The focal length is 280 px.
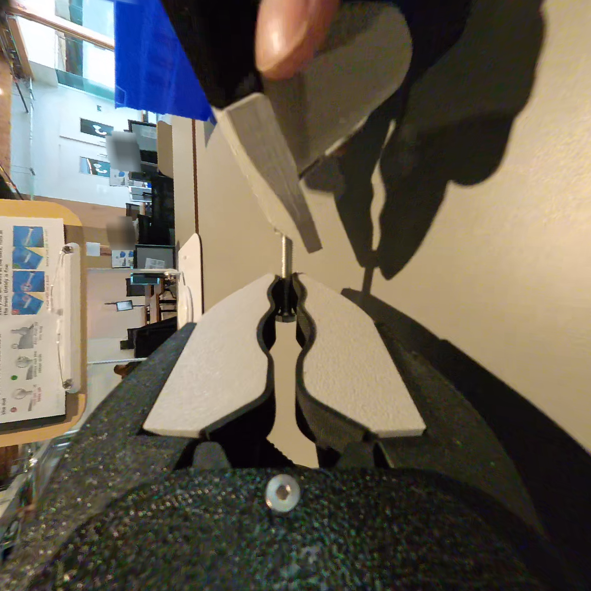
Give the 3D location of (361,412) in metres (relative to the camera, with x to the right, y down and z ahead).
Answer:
(0.015, 0.028, 0.068)

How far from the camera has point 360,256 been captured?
147mm

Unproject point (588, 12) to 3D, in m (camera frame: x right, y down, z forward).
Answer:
(0.077, -0.075, 0.080)

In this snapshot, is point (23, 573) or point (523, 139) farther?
point (523, 139)

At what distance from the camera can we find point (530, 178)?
3.52 inches

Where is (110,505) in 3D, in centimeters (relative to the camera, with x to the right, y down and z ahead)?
(-3.2, 3.6, 4.7)

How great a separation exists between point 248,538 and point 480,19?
0.528 feet

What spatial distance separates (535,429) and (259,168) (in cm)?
11.5

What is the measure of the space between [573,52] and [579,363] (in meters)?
0.085

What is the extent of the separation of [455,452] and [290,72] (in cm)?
9.7

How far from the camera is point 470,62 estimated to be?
104mm

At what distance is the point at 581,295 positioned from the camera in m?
0.080

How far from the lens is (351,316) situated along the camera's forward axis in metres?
0.101

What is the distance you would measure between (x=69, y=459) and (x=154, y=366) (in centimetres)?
2.7

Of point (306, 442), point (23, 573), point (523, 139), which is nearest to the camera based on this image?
point (23, 573)

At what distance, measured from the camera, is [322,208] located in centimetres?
17.2

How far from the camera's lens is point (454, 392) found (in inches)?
2.94

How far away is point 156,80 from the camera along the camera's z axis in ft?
0.971

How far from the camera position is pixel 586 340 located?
79 millimetres

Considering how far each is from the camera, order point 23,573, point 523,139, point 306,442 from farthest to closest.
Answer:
point 306,442
point 523,139
point 23,573

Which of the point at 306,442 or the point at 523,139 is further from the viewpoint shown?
the point at 306,442

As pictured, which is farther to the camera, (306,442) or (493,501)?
(306,442)

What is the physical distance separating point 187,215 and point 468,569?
0.502 m
